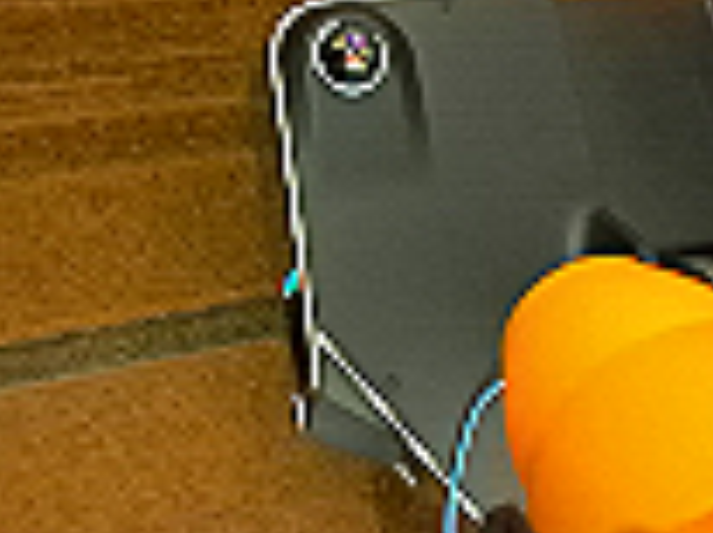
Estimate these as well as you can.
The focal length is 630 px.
Operator: So is the surface at (141,238) further from the camera than 400 millimeters, would you say?
Robot: Yes.
Operator: Find how much deeper the surface at (51,58) is than the surface at (342,169) in this image. (in mm) Number only.
Robot: 277
Operator: distance the surface at (141,238) and the surface at (51,58)
(in mm) Number only.
Robot: 217
